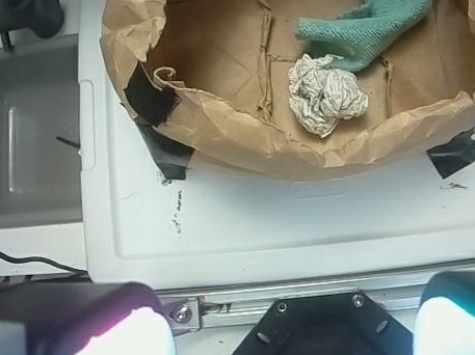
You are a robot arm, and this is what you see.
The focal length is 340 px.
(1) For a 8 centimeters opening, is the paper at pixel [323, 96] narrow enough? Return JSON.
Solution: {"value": true}
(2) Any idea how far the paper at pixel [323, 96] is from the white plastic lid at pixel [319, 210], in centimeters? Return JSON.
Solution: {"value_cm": 9.3}
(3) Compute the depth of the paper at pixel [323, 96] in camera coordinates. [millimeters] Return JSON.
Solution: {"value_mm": 271}
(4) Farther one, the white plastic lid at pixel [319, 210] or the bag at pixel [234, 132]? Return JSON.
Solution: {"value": "white plastic lid"}
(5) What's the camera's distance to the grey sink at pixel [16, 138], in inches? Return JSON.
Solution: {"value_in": 14.4}
